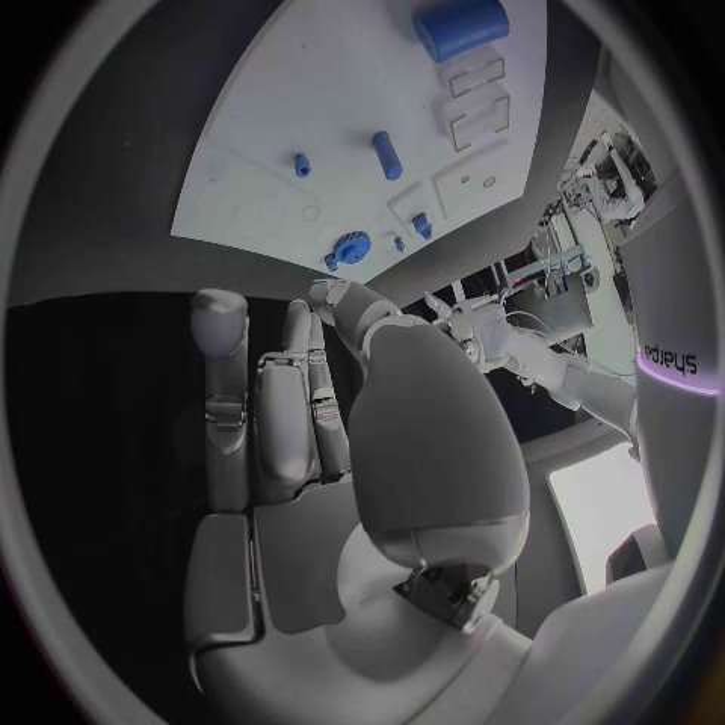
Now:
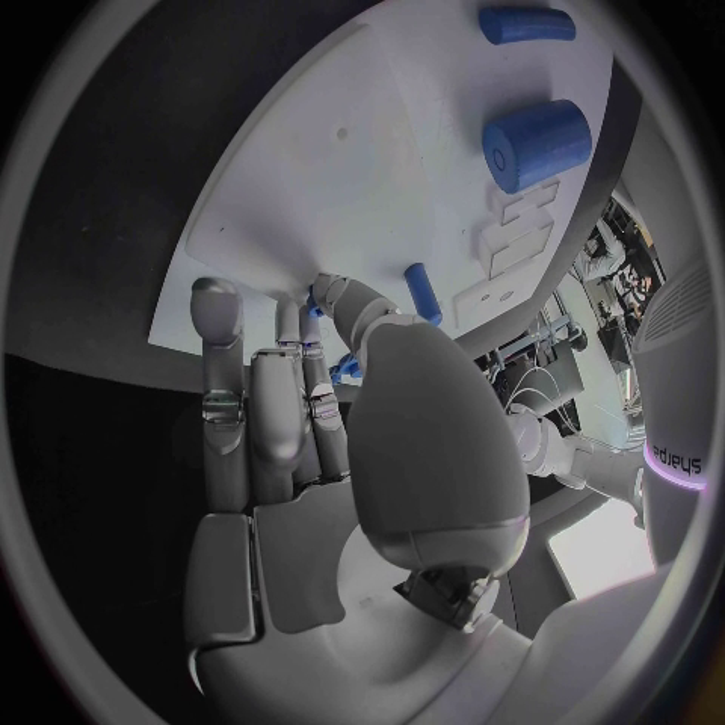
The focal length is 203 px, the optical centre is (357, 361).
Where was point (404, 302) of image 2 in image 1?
[380, 173]
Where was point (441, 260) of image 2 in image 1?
[409, 135]
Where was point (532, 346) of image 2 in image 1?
[542, 273]
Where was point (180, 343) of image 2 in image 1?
[200, 233]
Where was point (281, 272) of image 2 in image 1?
[274, 145]
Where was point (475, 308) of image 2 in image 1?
[458, 193]
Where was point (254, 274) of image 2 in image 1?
[255, 148]
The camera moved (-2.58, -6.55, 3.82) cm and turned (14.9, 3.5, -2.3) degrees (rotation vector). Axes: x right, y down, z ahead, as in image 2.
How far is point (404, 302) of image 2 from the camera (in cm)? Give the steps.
Same point in image 1: (380, 173)
Lens distortion: too large to triangulate
Depth by eye ≈ 18.2 cm
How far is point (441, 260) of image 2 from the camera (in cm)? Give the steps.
Same point in image 1: (409, 135)
Lens distortion: too large to triangulate
Depth by eye ≈ 16.1 cm
